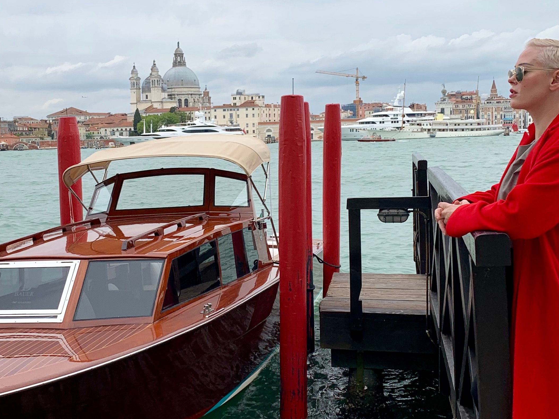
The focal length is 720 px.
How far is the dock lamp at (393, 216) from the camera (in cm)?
708.2
